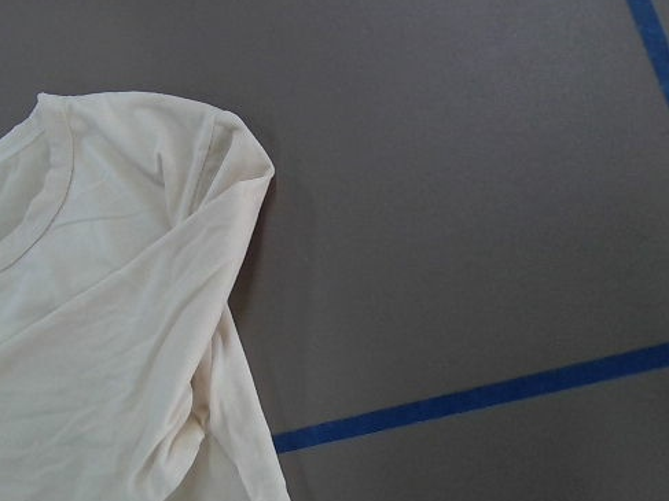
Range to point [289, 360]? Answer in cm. 33.3 cm.
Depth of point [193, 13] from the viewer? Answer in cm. 38.6 cm.
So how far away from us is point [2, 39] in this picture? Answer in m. 0.425 m.
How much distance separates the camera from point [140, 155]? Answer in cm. 37.4 cm.
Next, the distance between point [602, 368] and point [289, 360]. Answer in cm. 15.0 cm.
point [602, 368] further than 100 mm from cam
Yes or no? Yes.
